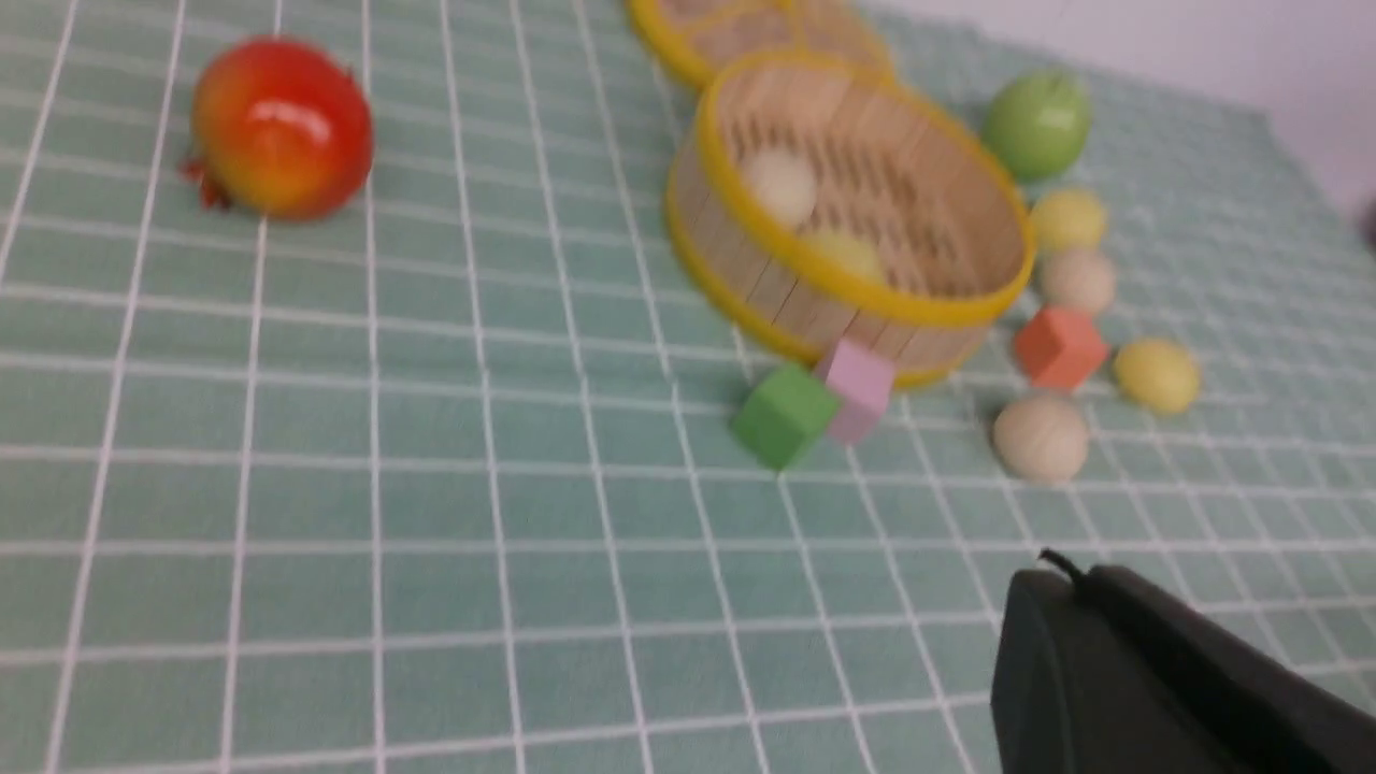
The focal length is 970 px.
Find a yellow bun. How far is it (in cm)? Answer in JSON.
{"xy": [1154, 363], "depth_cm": 62.7}
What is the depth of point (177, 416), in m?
0.376
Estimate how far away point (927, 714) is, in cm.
42.5
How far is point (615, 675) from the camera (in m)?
0.380
